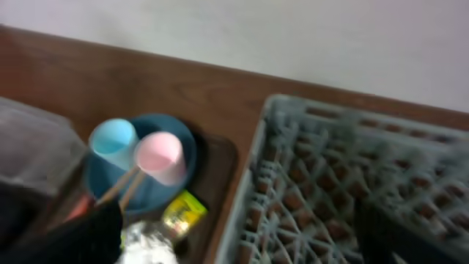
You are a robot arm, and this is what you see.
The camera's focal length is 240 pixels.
Input: You're trying to reach the small yellow-green printed snack wrapper @ <185, 212>. Move left or right? Answer in a sentence.
Output: That's left.
Input: From the wrist camera view, how far is the pink cup from the fingertips? Tell me briefly.
Output: Something like 350 mm.
Input: how far is the small yellow-green printed snack wrapper @ <185, 212> in front of gripper along the direction its pointing
Answer in a sentence.
Output: It's 248 mm.
